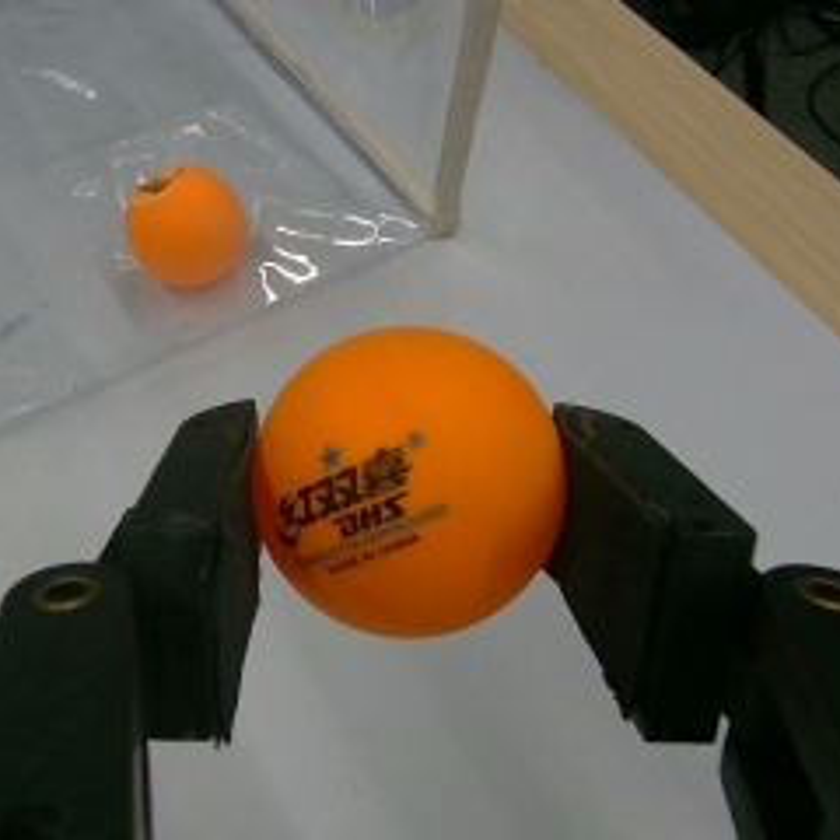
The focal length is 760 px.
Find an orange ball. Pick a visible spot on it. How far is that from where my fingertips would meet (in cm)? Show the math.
Where the fingertips would meet: at (401, 463), depth ≈ 11.2 cm
Orange ball: at (407, 477), depth ≈ 6.8 cm
Ahead = object depth - fingertip depth = 6.8 - 11.2 = -4.4 cm
Right of the fingertips ≈ -0.3 cm
Down from the fingertips ≈ -0.1 cm
Straight-line distance = sqrt(ahead^2 + right^2 + down^2) = sqrt((-4.4)^2 + (-0.3)^2 + (-0.1)^2) = 4.4 cm
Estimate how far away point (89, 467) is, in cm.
23.4
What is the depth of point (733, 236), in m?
0.302
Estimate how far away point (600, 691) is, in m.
0.213
